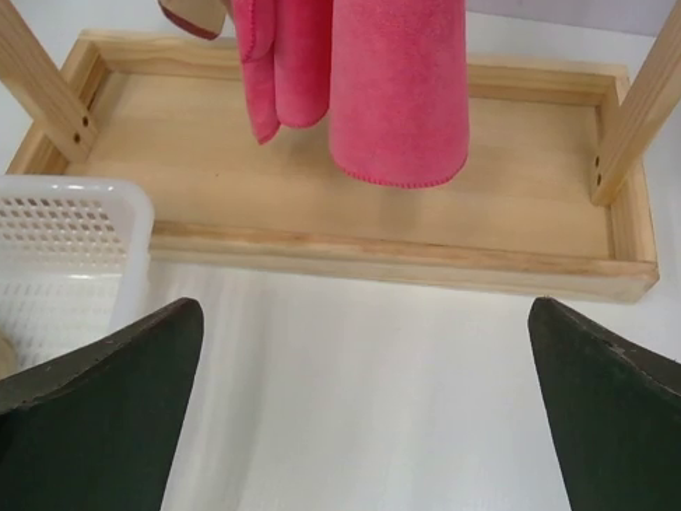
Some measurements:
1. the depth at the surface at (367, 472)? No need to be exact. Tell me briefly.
In this image, the depth of the surface at (367, 472) is roughly 42 centimetres.
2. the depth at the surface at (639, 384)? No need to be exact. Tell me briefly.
In this image, the depth of the surface at (639, 384) is roughly 9 centimetres.
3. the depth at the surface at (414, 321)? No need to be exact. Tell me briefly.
In this image, the depth of the surface at (414, 321) is roughly 47 centimetres.
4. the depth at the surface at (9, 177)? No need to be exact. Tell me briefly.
In this image, the depth of the surface at (9, 177) is roughly 43 centimetres.
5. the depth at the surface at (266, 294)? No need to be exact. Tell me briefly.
In this image, the depth of the surface at (266, 294) is roughly 49 centimetres.
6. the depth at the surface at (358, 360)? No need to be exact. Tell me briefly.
In this image, the depth of the surface at (358, 360) is roughly 46 centimetres.
